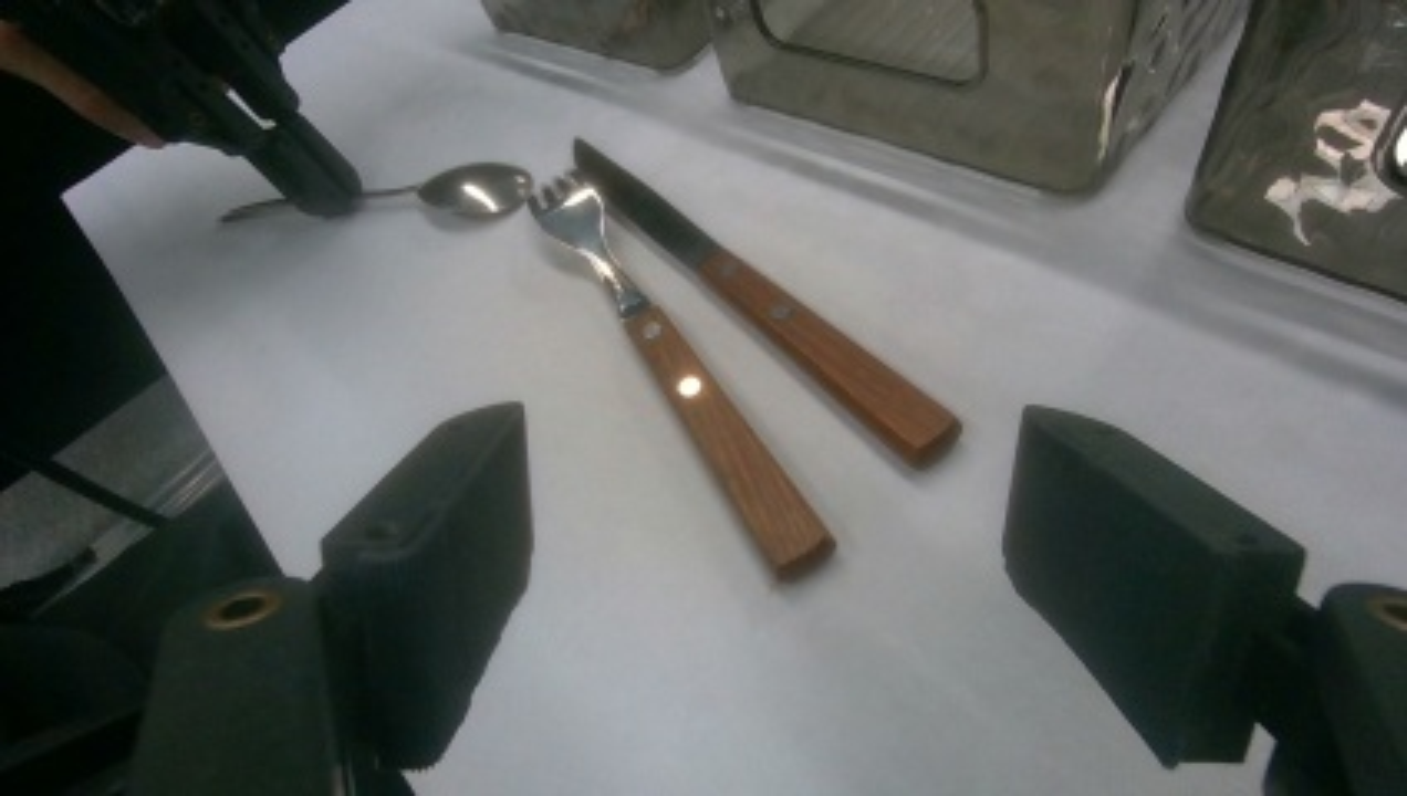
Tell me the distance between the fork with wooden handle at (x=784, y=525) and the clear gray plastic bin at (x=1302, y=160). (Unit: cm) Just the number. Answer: 14.2
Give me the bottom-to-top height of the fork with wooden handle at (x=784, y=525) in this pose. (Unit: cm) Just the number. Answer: 1.5
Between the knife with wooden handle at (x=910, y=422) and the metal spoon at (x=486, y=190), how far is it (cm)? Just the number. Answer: 20.9
